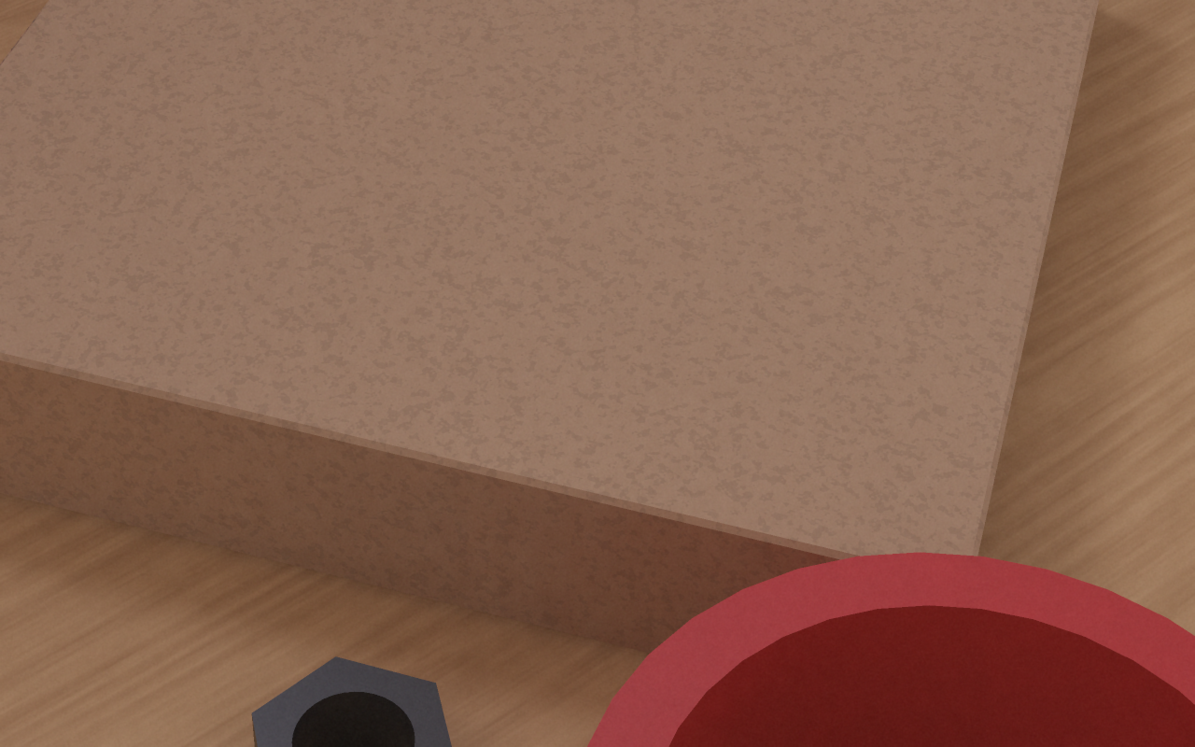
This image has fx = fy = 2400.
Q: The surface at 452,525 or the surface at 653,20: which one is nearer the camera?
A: Should be the surface at 452,525.
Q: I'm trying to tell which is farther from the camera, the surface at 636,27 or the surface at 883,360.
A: The surface at 636,27 sits farther back.
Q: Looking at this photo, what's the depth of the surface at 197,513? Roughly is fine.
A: 362 millimeters from the camera.
